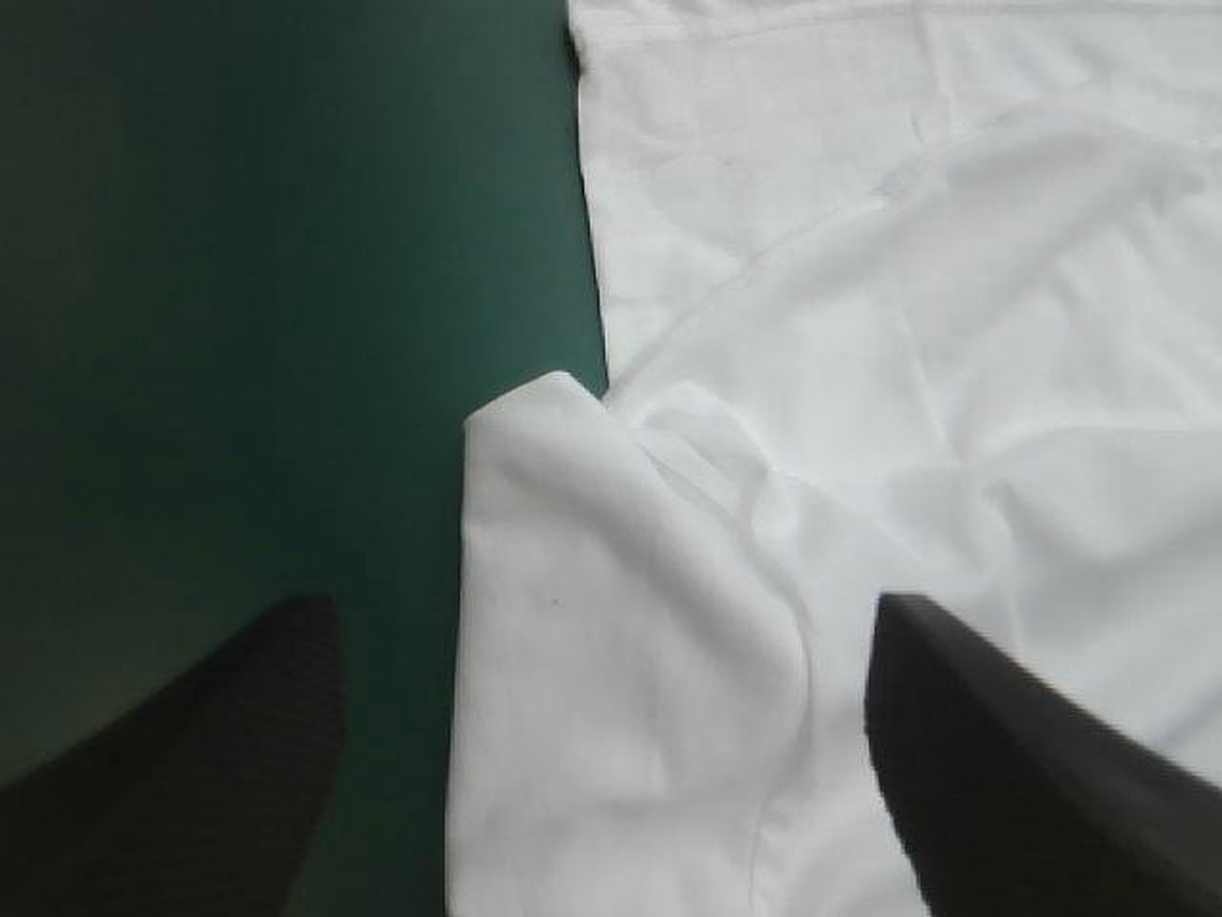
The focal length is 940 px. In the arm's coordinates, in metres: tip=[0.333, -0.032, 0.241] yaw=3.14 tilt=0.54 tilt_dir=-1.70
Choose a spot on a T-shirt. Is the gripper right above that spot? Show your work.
T-shirt: pixel (631, 631)
Going straight down, the gripper lands at: (569, 612)
Offset right in the image ≈ 0.018 m
Offset up in the image ≈ -0.006 m
Image right, in the arm's axes = (cos(yaw), sin(yaw)) = (cos(3.14), sin(3.14)) = (-1.000, 0.002)
Image up, in the arm's axes = (-sin(yaw), cos(yaw)) = (-0.002, -1.000)
Move = offset right * image right + offset up * image up = 0.018 * (-1.000, 0.002) + (-0.006) * (-0.002, -1.000) = (-0.018, 0.006) m
Target = tip + move = (0.333, -0.032) + (-0.018, 0.006) = (0.315, -0.026) m
Length of the move = sqrt((-0.018)^2 + 0.006^2) = 0.019 m
Lined up (within 0.02 m)? 0.019 < 0.02, so yes
